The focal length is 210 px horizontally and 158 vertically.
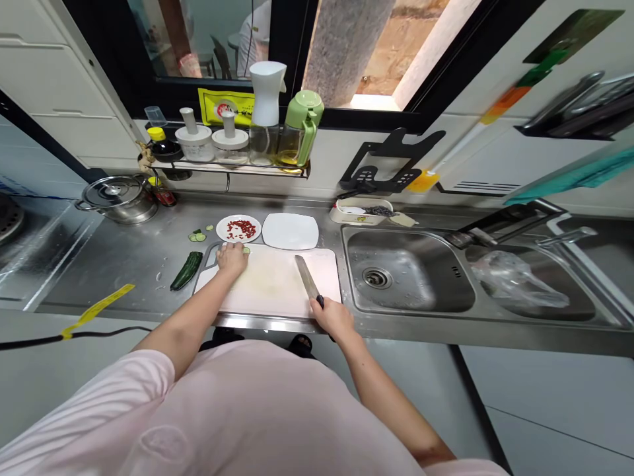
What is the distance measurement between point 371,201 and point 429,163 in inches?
7.71

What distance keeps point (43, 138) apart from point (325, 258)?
2.808 ft

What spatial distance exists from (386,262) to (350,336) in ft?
1.938

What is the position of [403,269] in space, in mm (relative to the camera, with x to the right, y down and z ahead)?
(325, 164, 970)

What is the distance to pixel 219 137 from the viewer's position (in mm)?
390

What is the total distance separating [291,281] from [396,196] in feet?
1.717

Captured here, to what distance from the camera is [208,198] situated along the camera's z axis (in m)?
0.704

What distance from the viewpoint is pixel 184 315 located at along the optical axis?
0.312 m

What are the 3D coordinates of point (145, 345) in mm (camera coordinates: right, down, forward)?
(-229, 196, 239)

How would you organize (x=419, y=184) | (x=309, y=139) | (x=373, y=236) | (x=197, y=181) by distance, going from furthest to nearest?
(x=373, y=236)
(x=419, y=184)
(x=197, y=181)
(x=309, y=139)

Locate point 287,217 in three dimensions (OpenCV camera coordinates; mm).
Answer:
(-100, -89, 698)

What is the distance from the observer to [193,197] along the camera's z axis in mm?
684

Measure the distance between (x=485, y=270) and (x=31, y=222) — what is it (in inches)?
61.56

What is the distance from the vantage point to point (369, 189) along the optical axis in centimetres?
64.4

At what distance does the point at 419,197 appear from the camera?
0.824 metres

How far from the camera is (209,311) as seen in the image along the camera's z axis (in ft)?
1.183

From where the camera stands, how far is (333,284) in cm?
63.0

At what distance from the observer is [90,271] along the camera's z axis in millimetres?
461

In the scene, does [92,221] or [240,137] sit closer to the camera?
[240,137]

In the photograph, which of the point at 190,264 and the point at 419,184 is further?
the point at 419,184

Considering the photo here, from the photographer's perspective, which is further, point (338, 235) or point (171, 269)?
point (338, 235)

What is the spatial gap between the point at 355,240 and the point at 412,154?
38.8 centimetres

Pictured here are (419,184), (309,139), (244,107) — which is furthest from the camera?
(419,184)
